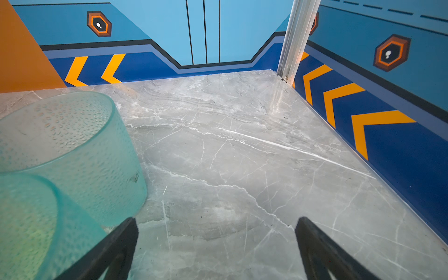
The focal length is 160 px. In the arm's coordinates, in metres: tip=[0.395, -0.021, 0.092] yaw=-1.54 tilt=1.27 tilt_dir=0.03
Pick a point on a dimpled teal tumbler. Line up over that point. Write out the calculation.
Dimpled teal tumbler: pixel (66, 140)
Spot straight below the gripper: (217, 257)
Offset right in the image ≈ -0.136 m
Offset up in the image ≈ 0.068 m
Image right, in the arm's axes = (cos(yaw), sin(yaw)) = (cos(-1.54), sin(-1.54)) = (0.031, -1.000)
Image up, in the arm's axes = (-sin(yaw), cos(yaw)) = (1.000, 0.031)
Move = offset right * image right + offset up * image up = -0.136 * (0.031, -1.000) + 0.068 * (1.000, 0.031) = (0.064, 0.138) m
Goal = tip + move = (0.395, -0.021) + (0.064, 0.138) = (0.459, 0.117) m
Length of the move = sqrt(0.064^2 + 0.138^2) = 0.152 m
Lined up before the move (within 0.02 m)? 0.152 >= 0.02, so no
